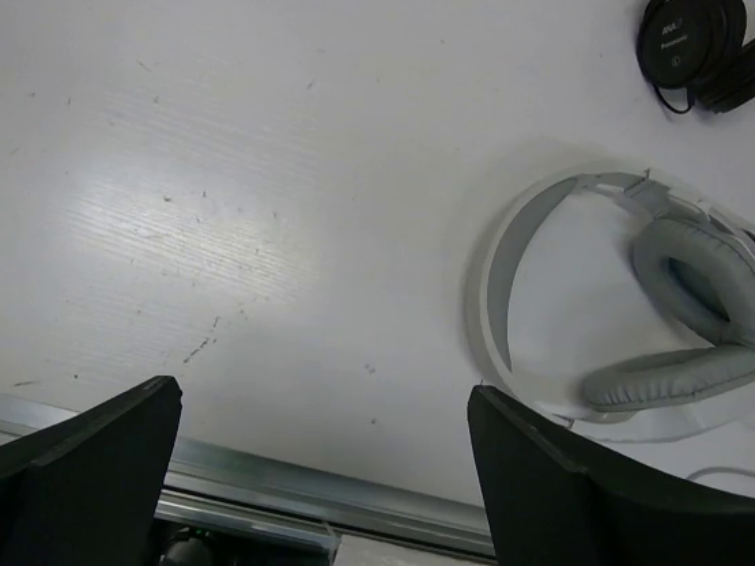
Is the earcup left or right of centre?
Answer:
Right.
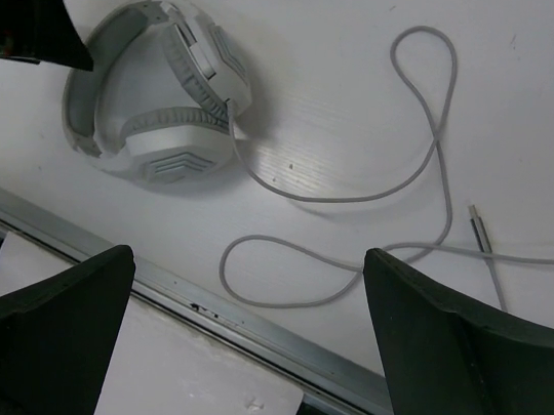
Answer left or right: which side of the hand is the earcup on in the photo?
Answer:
Left.
